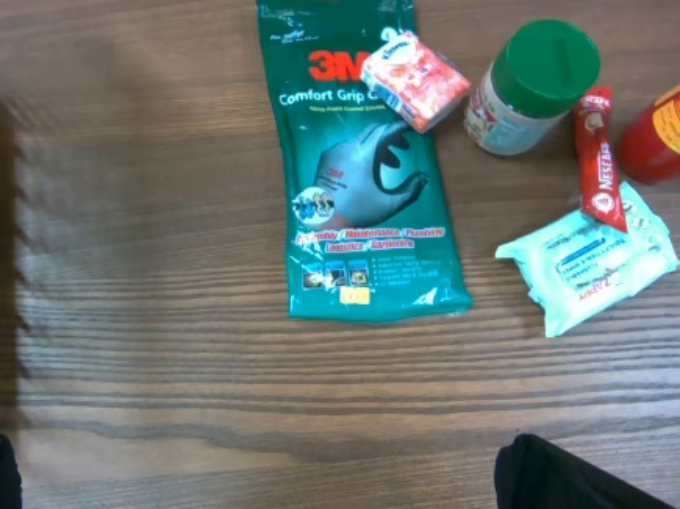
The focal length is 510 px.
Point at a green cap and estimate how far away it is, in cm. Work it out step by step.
Location: (547, 64)
Opposite edges: (508, 105), (582, 31)
Apparent span = √((582 - 508)² + (105 - 31)²) = 105 px
Real span ≈ 7.1 cm
Distance = focal length × real span / apparent span = 510 × 7.1 / 105 = 34.5 cm
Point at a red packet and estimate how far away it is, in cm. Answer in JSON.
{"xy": [593, 111], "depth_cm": 41.4}
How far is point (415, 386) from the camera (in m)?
0.379
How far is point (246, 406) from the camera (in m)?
0.377
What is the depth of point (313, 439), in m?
0.371
